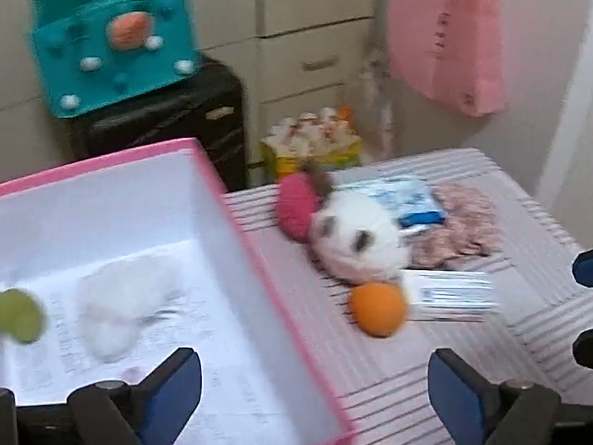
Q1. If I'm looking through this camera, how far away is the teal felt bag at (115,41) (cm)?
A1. around 83.2 centimeters

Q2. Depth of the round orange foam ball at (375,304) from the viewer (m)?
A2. around 0.407 meters

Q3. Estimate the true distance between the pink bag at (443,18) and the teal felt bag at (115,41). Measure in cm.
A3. around 67.6 centimeters

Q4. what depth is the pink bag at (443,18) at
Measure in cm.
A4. around 105.5 centimeters

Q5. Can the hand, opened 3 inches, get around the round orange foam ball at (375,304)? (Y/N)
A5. Y

